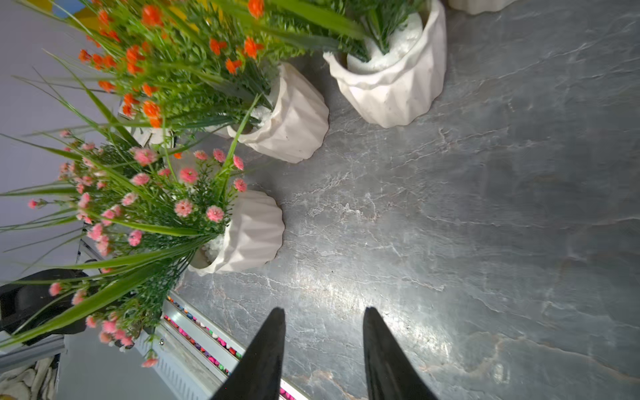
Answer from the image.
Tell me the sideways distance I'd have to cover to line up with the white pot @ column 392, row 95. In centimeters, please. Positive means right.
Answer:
+5.2
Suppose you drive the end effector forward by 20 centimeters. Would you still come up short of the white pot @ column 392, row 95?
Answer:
no
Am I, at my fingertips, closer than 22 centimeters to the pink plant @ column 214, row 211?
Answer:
yes
